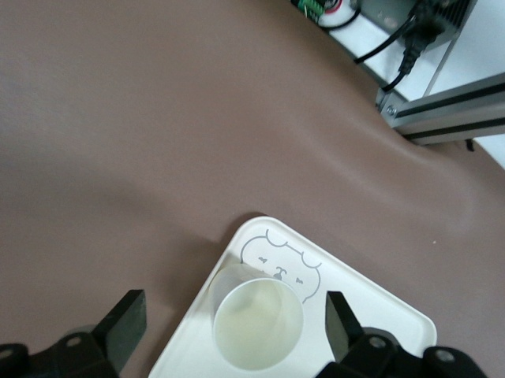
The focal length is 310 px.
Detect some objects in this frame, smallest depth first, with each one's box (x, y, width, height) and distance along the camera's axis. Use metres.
aluminum frame: [376, 73, 129, 72], 0.260 m
white tray: [149, 217, 287, 161], 0.325 m

